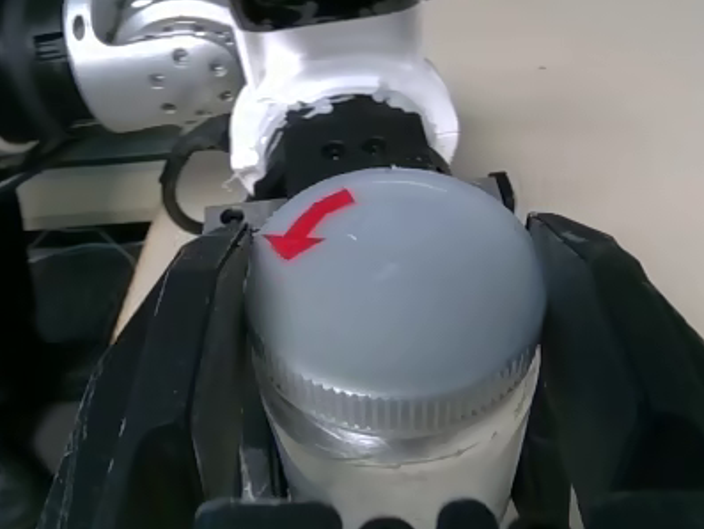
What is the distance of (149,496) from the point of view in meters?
0.08

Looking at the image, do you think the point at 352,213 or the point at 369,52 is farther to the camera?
the point at 369,52

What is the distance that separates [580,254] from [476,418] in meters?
0.03

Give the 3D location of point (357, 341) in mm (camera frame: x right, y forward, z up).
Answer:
(1, 109, -12)

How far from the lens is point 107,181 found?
1.13m

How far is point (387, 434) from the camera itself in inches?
4.25

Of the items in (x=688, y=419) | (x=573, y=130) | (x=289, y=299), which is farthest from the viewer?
(x=573, y=130)

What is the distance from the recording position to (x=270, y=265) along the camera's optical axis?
122 mm

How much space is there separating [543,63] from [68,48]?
303mm

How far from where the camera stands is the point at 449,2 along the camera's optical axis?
1.654 ft

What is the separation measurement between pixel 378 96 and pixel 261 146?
36 mm

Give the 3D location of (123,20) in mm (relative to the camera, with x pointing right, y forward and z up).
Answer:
(-80, 234, 85)

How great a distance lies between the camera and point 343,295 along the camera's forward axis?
114 millimetres

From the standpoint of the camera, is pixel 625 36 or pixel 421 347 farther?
pixel 625 36

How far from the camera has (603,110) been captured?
1.286 feet

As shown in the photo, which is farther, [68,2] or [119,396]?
[68,2]

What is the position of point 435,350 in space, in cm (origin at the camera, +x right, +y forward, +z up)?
(1.2, 10.8, -1.3)

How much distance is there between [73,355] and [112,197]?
0.842 feet

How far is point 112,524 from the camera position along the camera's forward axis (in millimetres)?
71

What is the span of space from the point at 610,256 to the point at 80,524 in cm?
8.0

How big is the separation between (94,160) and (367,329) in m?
1.16

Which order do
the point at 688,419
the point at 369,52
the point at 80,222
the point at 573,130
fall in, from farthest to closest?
the point at 80,222
the point at 573,130
the point at 369,52
the point at 688,419

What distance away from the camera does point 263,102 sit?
196 millimetres
